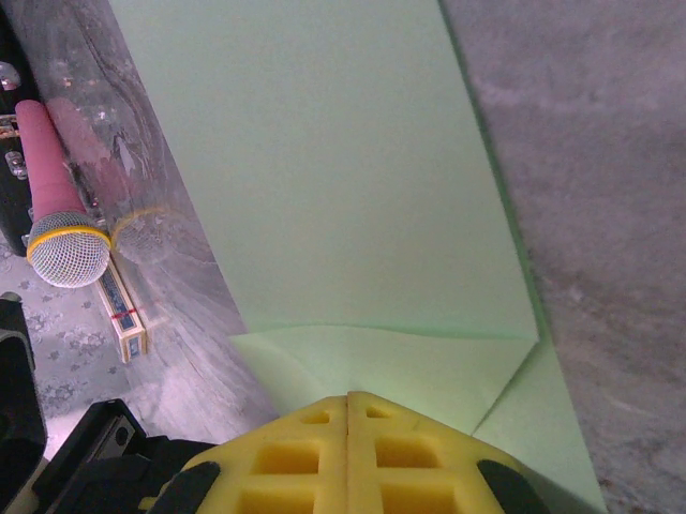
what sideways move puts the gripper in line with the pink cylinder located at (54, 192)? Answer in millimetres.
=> 218 millimetres left.
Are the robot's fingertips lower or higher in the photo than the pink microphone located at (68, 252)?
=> Lower.
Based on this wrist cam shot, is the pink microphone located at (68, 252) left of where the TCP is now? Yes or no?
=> Yes.
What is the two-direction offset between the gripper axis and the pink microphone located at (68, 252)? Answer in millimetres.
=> 191 millimetres left, then 47 millimetres down.
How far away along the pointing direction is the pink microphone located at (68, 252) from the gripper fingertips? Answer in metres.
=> 0.193 metres.
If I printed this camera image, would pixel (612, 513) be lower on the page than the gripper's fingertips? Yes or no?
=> Yes.
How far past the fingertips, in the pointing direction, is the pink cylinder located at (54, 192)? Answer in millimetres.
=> 234 millimetres.
